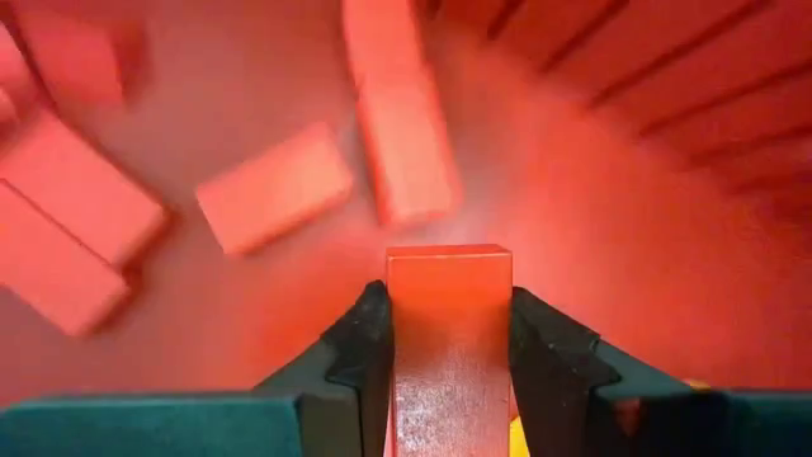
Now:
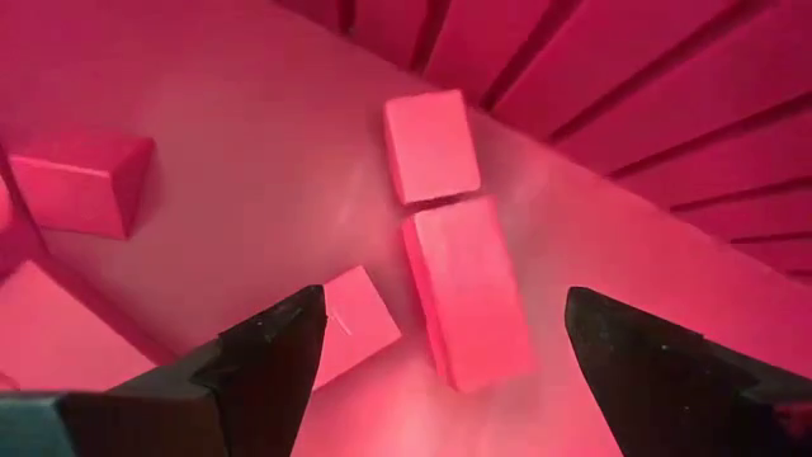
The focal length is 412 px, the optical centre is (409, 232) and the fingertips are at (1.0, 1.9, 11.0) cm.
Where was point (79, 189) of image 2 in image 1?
[87, 63]
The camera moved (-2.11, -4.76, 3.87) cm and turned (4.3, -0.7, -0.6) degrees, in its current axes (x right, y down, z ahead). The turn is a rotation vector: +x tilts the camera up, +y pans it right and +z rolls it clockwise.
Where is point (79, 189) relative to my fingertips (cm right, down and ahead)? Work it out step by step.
Same point in image 1: (87, 63)
Lens distortion: small
With the camera's turn undone = (87, 63) rotated by (-4.3, 0.7, 0.6) degrees = (105, 96)
Shift in y = 96 - 189 = -93 px
Pixels from centre = 96 - 232 = -136 px
Depth = (focal length · move down - pixels from centre · move ahead) / shift = (412 · (-4.76) - (-136) · 3.87) / (-93) = (-1961.12 - (-526.32)) / (-93) = -1434.8 / (-93) = 15.4 cm
Right of the camera ≈ -12.5 cm
Down from the camera ≈ -1.6 cm
Offset = (right, down, depth) - fingertips = (-12.5, -1.6, 15.4) - (1.0, 1.9, 11.0) = (-13.5, -3.5, 4.4) cm
Between the fingers? no
